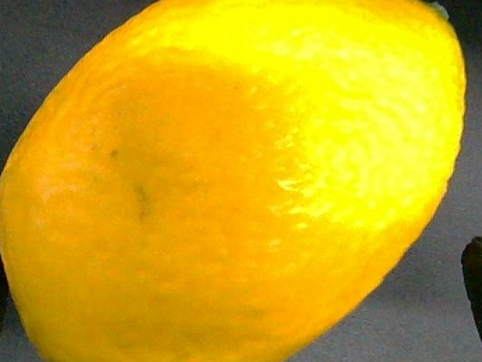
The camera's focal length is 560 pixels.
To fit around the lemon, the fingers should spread 0.05 metres.
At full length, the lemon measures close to 0.08 metres.
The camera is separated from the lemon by 0.07 metres.
